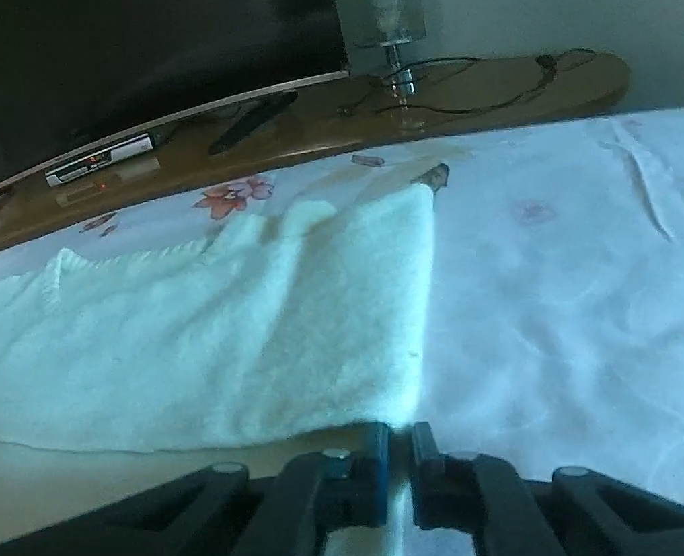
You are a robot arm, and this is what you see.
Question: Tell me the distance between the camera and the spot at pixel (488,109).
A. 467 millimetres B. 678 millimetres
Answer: B

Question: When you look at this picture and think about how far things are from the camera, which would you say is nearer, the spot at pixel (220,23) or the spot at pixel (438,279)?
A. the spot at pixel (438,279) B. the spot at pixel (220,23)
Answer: A

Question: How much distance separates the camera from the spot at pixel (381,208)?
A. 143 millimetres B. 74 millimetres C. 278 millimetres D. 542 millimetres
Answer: C

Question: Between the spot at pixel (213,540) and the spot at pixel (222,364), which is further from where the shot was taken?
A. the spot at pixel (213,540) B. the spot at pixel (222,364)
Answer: B

